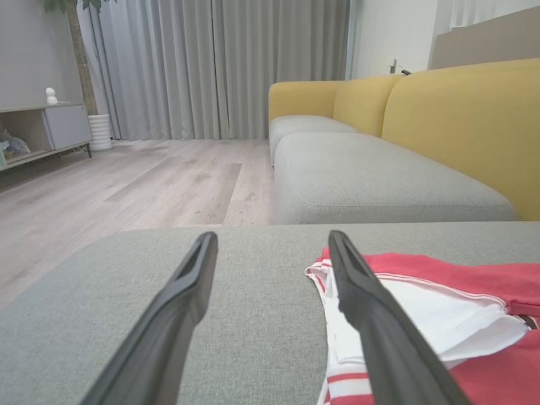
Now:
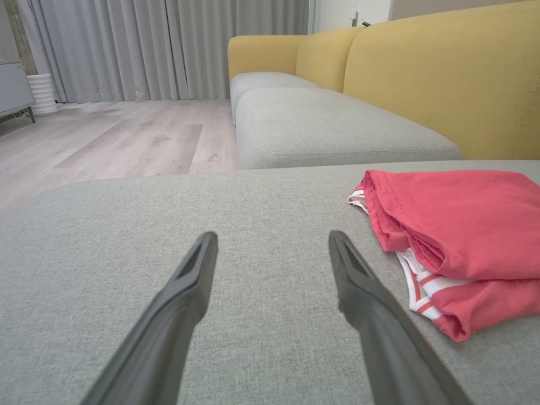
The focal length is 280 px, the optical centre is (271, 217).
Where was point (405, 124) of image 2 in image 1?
[451, 175]
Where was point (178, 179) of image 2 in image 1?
[224, 235]
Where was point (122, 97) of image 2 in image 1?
[170, 136]
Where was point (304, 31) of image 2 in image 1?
[342, 76]
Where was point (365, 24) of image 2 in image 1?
[404, 72]
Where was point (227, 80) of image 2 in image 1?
[266, 121]
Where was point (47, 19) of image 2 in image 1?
[110, 67]
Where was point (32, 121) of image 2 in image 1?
[88, 156]
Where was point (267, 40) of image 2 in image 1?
[306, 86]
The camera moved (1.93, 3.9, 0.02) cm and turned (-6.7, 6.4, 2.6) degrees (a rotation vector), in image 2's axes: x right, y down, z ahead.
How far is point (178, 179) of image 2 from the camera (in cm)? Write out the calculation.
In image 1: (224, 235)
Lens distortion: small
Corrected for the turn = (224, 235) rotated by (6.7, -6.4, -2.6) degrees = (191, 205)
Parallax in y = 205 - 179 = 26 px
Pixels from centre = 205 - 217 = -12 px
Depth = (focal length × move down - pixels from centre × move ahead) / parallax = (280 × 3.9 - (-12) × 0.02) / 26 = (1092 - (-0.24)) / 26 = 1092.24 / 26 = 42.0 cm
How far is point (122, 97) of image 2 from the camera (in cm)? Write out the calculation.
In image 1: (170, 136)
Lens distortion: small
Corrected for the turn = (170, 136) rotated by (6.7, -6.4, -2.6) degrees = (123, 100)
Parallax in y = 100 - 97 = 3 px, too small to triangulate
Estimated depth ≈ 330.2 cm
